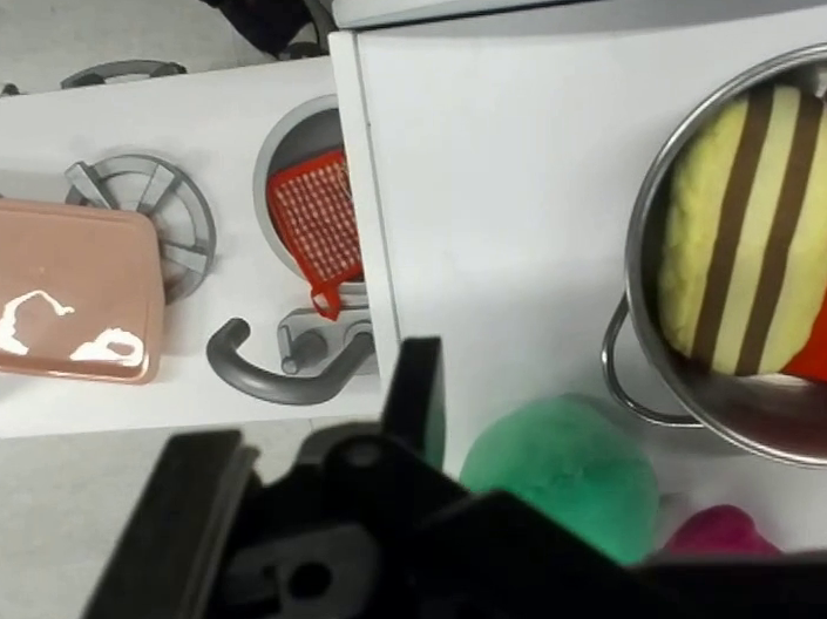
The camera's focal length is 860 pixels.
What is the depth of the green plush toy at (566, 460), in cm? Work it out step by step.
True size ~ 6.2 cm
Edge pixels: (493, 424), (659, 505)
Size in the image = sqrt((659 - 493)**2 + (505 - 424)**2) = 185 px
Distance = focal length * true size / size in the image = 860 * 6.2 / 185 = 28.8 cm
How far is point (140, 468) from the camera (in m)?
1.32
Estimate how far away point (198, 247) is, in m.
0.72
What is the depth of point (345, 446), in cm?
11.4
